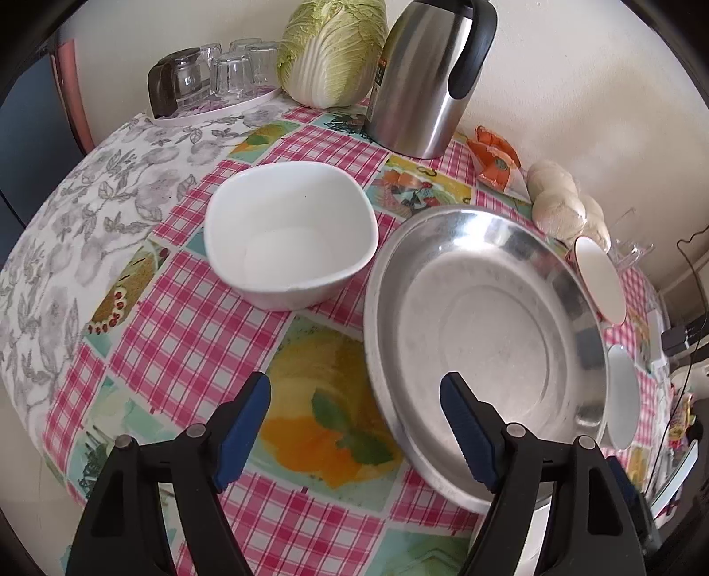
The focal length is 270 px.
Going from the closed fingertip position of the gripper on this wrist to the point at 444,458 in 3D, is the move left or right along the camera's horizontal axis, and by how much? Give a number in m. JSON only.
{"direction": "right", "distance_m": 0.054}

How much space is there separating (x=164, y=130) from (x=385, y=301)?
0.433 metres

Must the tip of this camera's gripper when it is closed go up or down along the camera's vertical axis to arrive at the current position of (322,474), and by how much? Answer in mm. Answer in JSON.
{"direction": "down", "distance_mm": 78}

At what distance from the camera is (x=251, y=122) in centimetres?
30.4

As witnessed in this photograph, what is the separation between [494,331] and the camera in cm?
19.0

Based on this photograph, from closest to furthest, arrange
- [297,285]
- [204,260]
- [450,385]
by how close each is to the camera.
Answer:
[450,385] → [297,285] → [204,260]

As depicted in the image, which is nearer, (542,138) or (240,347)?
(240,347)

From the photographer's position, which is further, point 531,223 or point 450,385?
point 531,223

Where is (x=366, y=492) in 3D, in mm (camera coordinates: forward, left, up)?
(152, -9, -127)

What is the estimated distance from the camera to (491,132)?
12.63 inches

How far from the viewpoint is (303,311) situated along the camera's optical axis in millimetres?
202

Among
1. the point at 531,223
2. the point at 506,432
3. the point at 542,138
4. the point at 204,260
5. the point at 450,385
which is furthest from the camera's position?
the point at 542,138

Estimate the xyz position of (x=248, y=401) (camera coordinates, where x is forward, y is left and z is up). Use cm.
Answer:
(8.7, 3.7, -3.4)

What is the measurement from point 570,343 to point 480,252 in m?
0.127

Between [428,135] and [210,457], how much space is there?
1.215 feet

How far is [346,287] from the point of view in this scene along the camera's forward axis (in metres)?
0.216

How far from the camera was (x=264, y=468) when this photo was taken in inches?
5.85

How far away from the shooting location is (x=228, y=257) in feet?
0.555

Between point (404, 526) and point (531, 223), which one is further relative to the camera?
point (531, 223)

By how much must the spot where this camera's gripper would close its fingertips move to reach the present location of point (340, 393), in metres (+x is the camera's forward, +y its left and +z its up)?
(0.051, 0.008, -0.027)

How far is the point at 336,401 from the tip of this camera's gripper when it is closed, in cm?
5.8

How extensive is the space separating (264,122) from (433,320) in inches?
13.67

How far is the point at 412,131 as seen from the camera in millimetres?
285

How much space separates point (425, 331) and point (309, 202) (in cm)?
13.5

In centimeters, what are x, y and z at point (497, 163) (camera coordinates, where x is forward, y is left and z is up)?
(28.5, -18.9, 18.5)

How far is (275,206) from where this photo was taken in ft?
0.676

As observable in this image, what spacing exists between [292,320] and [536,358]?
0.203 m
